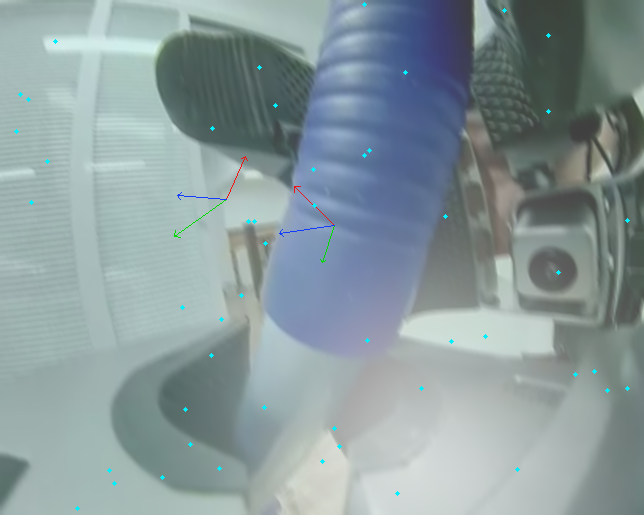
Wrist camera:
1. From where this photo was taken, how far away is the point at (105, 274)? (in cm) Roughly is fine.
63
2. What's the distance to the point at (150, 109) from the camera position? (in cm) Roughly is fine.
69
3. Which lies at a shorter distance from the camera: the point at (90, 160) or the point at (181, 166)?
point at (90, 160)
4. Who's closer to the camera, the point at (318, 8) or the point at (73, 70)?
point at (73, 70)
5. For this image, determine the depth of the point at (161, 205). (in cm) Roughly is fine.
76
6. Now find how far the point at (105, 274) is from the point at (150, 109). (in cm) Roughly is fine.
72
